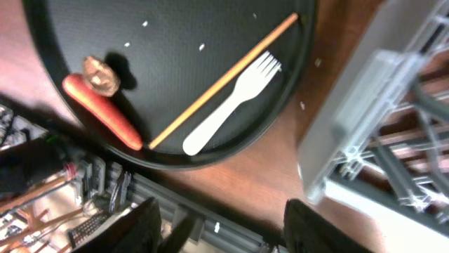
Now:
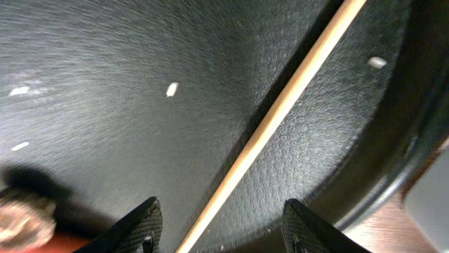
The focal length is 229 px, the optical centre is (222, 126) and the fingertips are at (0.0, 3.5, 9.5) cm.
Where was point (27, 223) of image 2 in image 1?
[108, 81]
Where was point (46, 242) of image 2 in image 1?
[109, 96]
